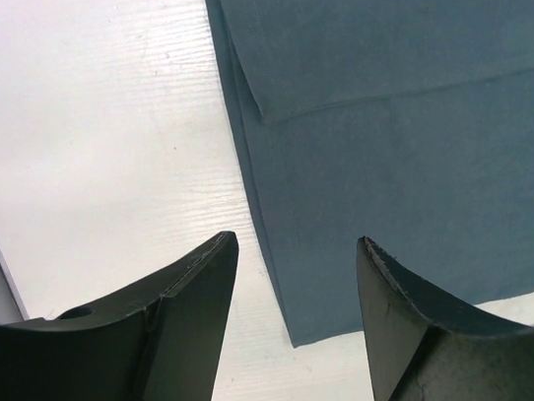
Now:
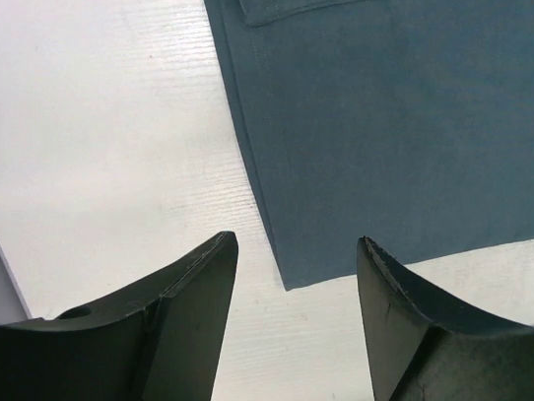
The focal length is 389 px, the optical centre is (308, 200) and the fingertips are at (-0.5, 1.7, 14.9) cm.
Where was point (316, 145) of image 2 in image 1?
[323, 222]
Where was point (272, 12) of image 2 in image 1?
[286, 113]
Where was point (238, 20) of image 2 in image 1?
[256, 119]
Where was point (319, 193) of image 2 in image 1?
[325, 263]
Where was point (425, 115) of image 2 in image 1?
[419, 196]
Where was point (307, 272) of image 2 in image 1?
[313, 330]
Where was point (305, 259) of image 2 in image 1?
[312, 320]
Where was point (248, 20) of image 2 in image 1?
[265, 120]
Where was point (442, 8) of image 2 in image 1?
[435, 107]
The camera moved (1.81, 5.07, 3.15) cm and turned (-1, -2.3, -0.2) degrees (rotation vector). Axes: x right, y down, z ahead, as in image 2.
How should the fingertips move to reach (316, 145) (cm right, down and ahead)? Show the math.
Same point in image 1: (323, 222)
Lens distortion: small
Corrected for the turn = (323, 222) rotated by (1, 2.3, 0.2) degrees = (339, 215)
Parallax in y = 215 − 145 = 70 px
Pixels from centre = 215 − 200 = 15 px
Depth = (focal length × move down − pixels from centre × move ahead) / parallax = (389 × 5.07 − 15 × 3.15) / 70 = (1972.23 − 47.25) / 70 = 1924.98 / 70 = 27.5 cm
Right of the camera = (x − centre x) × depth / focal length = (316 − 308) × 27.5 / 389 = 0.6 cm
Down from the camera = (y − centre y) × depth / focal length = (145 − 200) × 27.5 / 389 = -3.9 cm
Offset = (right, down, depth) − fingertips = (0.6, -3.9, 27.5) − (-0.5, 1.7, 14.9) = (1.1, -5.6, 12.6) cm
Would closing now pinch that exact spot? no
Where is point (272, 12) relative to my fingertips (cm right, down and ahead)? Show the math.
Same point in image 1: (286, 113)
Lens distortion: small
Corrected for the turn = (286, 113) rotated by (1, 2.3, 0.2) degrees = (302, 106)
Parallax in y = 106 − 12 = 94 px
Pixels from centre = 106 − 200 = -94 px
Depth = (focal length × move down − pixels from centre × move ahead) / parallax = (389 × 5.07 − (-94) × 3.15) / 94 = (1972.23 − (-296.1)) / 94 = 2268.33 / 94 = 24.1 cm
Right of the camera ≈ -2.2 cm
Down from the camera ≈ -11.8 cm
Offset = (right, down, depth) − fingertips = (-2.2, -11.8, 24.1) − (-0.5, 1.7, 14.9) = (-1.7, -13.5, 9.2) cm
Would closing now pinch that exact spot? no
